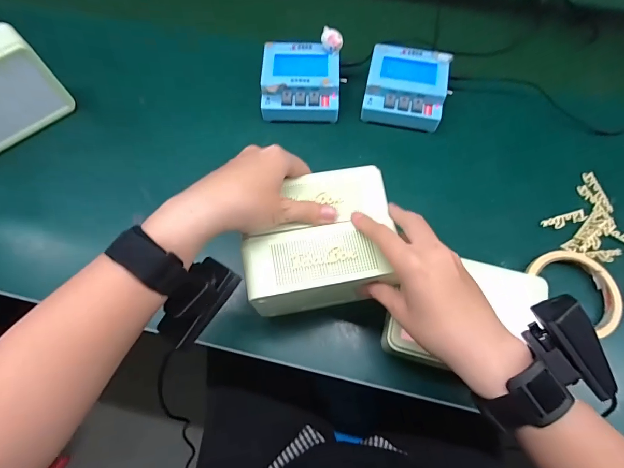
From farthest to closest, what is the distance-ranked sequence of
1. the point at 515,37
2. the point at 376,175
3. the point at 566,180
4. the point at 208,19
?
the point at 208,19 > the point at 515,37 > the point at 566,180 > the point at 376,175

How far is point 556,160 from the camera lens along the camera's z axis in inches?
18.46

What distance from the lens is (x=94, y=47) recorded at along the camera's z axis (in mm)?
563

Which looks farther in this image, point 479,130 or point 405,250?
point 479,130

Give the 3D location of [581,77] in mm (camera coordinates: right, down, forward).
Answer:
(414, -240, 556)

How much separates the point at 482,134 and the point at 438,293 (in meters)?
0.32

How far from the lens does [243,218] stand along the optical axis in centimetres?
27.7

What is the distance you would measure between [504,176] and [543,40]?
28.7cm

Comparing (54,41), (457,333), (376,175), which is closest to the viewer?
(457,333)

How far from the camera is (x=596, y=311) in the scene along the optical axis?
1.282ft

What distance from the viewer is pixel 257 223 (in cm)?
28.8

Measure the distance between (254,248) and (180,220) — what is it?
81 mm

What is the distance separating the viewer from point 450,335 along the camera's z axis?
253mm

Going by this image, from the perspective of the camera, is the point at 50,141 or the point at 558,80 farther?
the point at 558,80

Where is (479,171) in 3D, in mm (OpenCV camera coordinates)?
(218, -81, 471)

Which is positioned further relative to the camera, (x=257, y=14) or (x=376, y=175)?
(x=257, y=14)

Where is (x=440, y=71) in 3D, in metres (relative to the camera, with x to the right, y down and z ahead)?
(0.168, -0.211, 0.471)

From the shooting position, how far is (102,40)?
1.878 feet

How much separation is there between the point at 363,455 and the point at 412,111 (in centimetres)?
44.8

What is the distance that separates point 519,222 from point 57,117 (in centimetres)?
61.7

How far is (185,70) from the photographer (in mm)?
641

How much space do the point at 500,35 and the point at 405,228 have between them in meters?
0.48

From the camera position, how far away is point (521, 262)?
40.9cm
